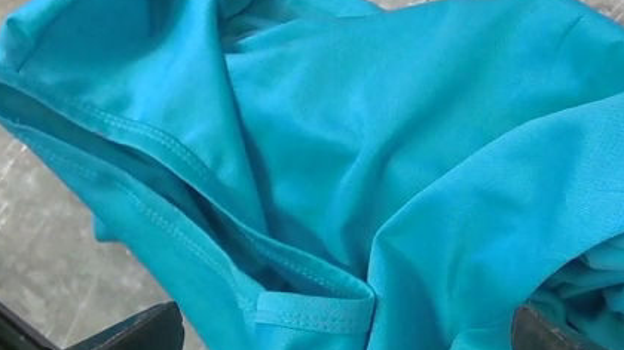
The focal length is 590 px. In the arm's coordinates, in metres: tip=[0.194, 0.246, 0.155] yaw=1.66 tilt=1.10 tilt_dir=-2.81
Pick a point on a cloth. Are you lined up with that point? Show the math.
Cloth: pixel (349, 180)
Where the gripper would land if it went straight down: (465, 330)
Error right in the image: about -0.045 m
Error up in the image: about 0.066 m
Image right, in the arm's axes = (cos(yaw), sin(yaw)) = (cos(1.66), sin(1.66)) = (-0.089, 0.996)
Image up, in the arm's axes = (-sin(yaw), cos(yaw)) = (-0.996, -0.089)
Move = error right * image right + error up * image up = -0.045 * (-0.089, 0.996) + 0.066 * (-0.996, -0.089) = (-0.062, -0.051) m
New position = tip + move = (0.194, 0.246) + (-0.062, -0.051) = (0.132, 0.195) m
Distance to move = sqrt((-0.062)^2 + (-0.051)^2) = 0.080 m
Lined up (within 0.02 m)? 0.080 >= 0.02, so no
